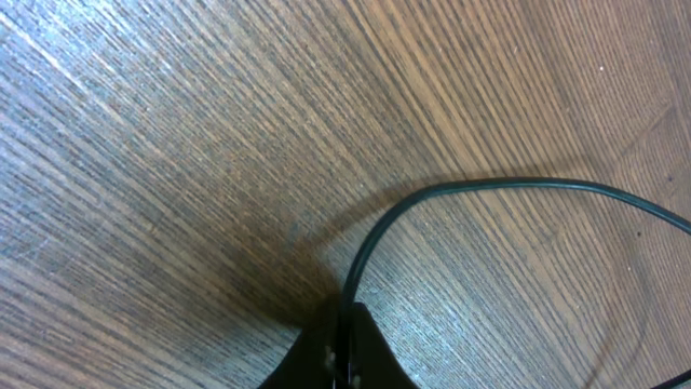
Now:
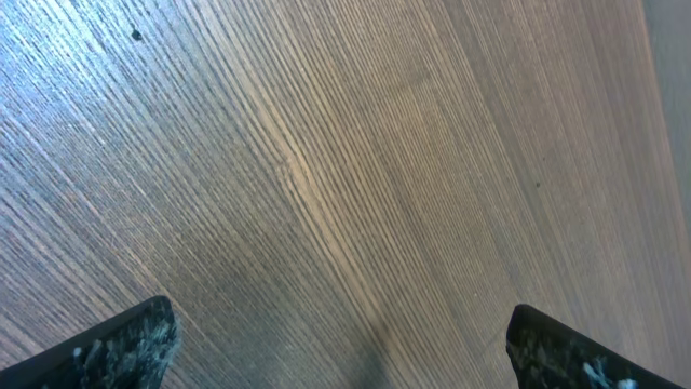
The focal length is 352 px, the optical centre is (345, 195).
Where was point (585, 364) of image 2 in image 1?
on the gripper
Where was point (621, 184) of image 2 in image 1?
out of view
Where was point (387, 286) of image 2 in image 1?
[442, 34]
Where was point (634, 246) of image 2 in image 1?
out of view
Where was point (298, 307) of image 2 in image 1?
[274, 55]
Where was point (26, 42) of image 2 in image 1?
out of view
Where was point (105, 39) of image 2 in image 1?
out of view
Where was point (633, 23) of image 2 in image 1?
out of view
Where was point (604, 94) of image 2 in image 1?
out of view
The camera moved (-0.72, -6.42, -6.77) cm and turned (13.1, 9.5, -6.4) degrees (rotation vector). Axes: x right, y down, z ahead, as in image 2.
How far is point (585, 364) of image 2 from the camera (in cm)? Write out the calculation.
Match in image 1: it moves with the camera, so can't triangulate
Estimated depth ≈ 6.7 cm
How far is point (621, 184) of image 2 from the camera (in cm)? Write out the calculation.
Match in image 1: out of view, so can't triangulate
Estimated depth ≈ 30.5 cm
